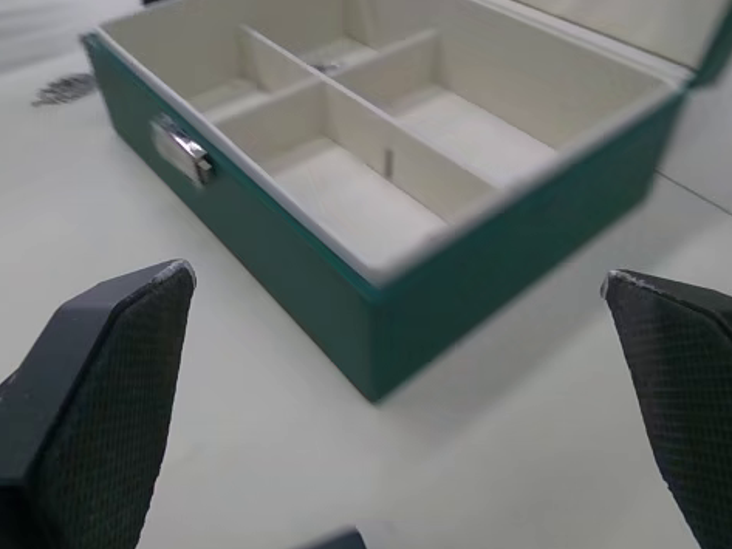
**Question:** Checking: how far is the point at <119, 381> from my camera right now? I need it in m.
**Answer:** 0.07 metres

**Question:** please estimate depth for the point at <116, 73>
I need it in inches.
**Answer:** 11 inches

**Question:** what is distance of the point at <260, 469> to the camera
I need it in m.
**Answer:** 0.20 metres

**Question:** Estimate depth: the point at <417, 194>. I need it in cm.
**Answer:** 27 centimetres

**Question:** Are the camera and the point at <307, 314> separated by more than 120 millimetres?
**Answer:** yes

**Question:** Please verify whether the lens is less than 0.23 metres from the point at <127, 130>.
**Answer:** no

